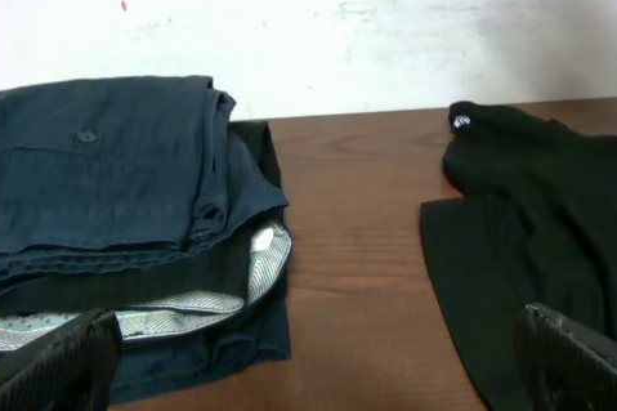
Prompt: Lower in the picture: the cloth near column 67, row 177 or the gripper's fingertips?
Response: The gripper's fingertips

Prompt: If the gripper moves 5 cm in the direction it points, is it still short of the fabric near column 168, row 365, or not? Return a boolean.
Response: True

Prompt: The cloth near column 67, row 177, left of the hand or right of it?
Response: left

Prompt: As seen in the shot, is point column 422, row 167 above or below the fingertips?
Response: Above

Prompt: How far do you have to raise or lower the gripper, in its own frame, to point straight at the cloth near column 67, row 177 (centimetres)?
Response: down: 5.6

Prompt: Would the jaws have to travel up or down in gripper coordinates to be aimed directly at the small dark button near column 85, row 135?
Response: down

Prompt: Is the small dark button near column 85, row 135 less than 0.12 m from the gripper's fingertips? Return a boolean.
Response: False

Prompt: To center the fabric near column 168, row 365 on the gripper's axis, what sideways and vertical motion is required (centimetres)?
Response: left: 9.3 / down: 14.5

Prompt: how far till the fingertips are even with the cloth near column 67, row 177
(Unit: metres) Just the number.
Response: 0.193

